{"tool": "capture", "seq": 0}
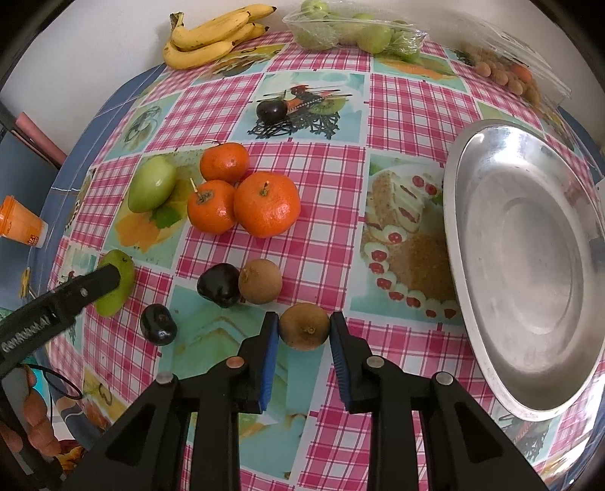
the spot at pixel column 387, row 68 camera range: 18 cm
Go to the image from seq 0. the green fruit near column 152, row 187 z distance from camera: 15 cm
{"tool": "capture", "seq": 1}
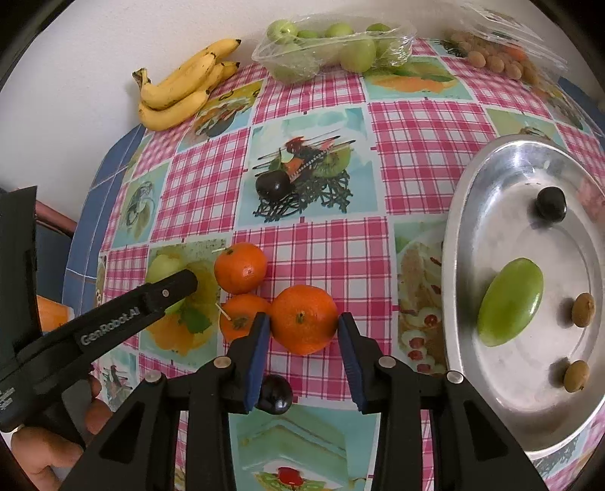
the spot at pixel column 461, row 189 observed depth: 10 cm
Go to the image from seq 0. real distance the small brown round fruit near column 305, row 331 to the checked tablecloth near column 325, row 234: 6 cm
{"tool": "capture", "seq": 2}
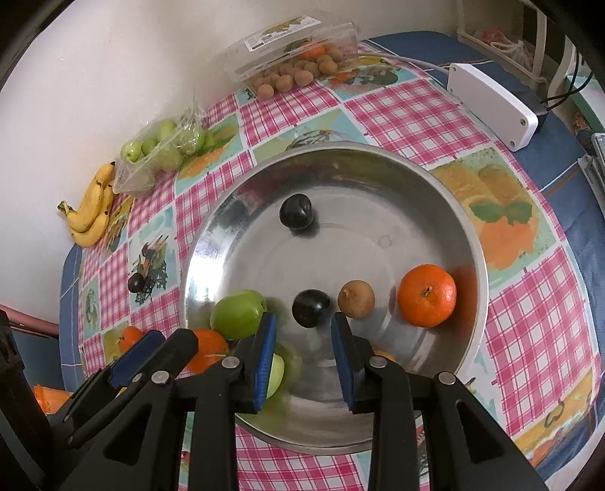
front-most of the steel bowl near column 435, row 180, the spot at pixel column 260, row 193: the steel bowl near column 435, row 180
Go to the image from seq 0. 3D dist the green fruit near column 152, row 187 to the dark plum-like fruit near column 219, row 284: 10 cm
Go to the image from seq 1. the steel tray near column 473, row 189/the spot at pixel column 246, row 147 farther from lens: the spot at pixel column 246, row 147
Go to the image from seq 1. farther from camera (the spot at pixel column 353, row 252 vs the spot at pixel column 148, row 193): the spot at pixel column 148, row 193
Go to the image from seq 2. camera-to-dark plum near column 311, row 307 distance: 15 cm
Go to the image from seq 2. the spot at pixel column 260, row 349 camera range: 9 cm
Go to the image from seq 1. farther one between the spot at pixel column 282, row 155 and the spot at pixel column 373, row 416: the spot at pixel column 282, row 155
